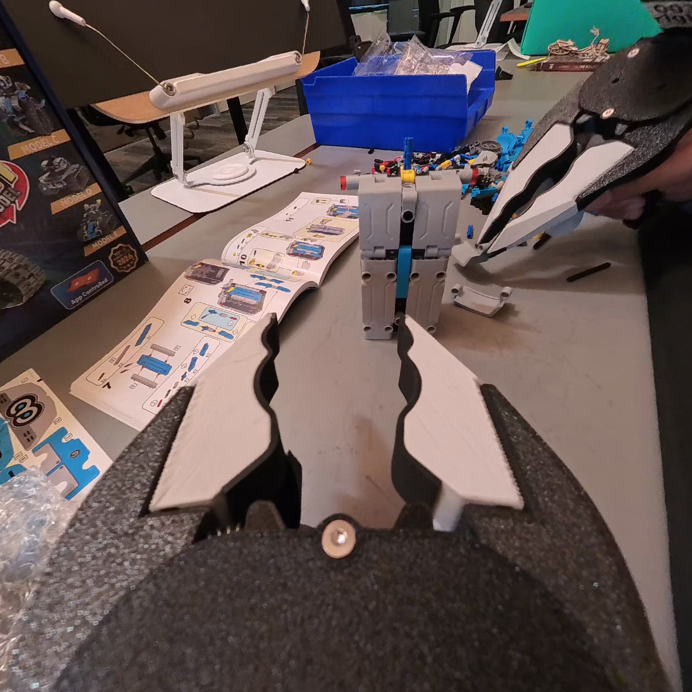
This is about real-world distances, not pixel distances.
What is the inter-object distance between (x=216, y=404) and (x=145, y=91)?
401 mm

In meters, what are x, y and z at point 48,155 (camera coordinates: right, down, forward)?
(-0.241, -0.154, 0.239)

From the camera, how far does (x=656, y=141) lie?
0.189 metres

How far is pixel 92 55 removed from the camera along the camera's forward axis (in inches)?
11.01

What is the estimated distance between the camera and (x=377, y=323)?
227 millimetres

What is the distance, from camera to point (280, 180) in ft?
1.582

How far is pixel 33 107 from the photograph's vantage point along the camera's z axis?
223 millimetres

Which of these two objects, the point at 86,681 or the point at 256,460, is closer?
the point at 86,681

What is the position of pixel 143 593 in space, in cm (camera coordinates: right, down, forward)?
(-3.1, 3.7, 4.5)

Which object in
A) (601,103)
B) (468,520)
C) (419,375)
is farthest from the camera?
(601,103)

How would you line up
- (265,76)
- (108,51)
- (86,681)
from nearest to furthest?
(86,681) < (108,51) < (265,76)

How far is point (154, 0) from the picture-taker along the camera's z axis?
11.87 inches

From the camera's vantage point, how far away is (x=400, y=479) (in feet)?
0.255

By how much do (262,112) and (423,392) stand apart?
55.2 centimetres

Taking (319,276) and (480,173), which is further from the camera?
(480,173)

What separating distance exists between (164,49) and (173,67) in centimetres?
1.5

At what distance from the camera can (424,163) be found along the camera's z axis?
0.465 meters

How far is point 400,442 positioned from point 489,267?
0.268 meters

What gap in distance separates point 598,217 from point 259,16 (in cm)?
47.3

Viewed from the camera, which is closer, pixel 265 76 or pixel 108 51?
pixel 108 51

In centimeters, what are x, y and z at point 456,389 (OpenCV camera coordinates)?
(3.3, 1.3, 9.0)

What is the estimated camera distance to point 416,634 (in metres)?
0.042

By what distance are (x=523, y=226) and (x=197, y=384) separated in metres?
0.254
